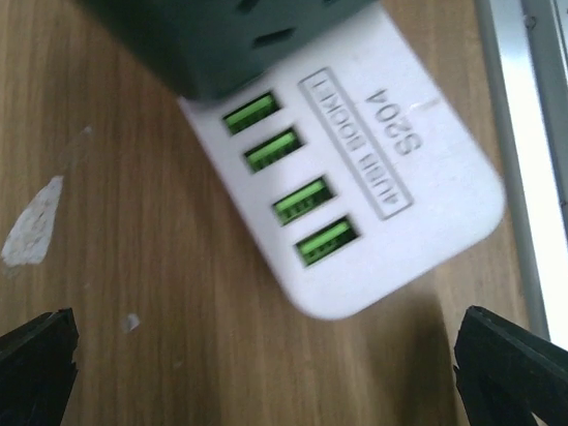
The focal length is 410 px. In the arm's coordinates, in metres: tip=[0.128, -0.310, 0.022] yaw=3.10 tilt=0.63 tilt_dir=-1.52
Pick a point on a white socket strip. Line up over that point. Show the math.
White socket strip: at (415, 191)
Spot straight below the gripper: (267, 327)
Error right in the image ≈ 0.032 m
Error up in the image ≈ 0.030 m
Image right, in the arm's axes = (cos(yaw), sin(yaw)) = (cos(3.10), sin(3.10)) = (-0.999, 0.042)
Image up, in the arm's axes = (-sin(yaw), cos(yaw)) = (-0.042, -0.999)
Move = error right × image right + error up × image up = 0.032 × (-0.999, 0.042) + 0.030 × (-0.042, -0.999) = (-0.033, -0.029) m
Target = tip + move = (0.128, -0.310) + (-0.033, -0.029) = (0.095, -0.339) m
Length of the move = √((-0.033)² + (-0.029)²) = 0.044 m
Lined up already (within 0.02 m)? 0.044 ≥ 0.02, so no
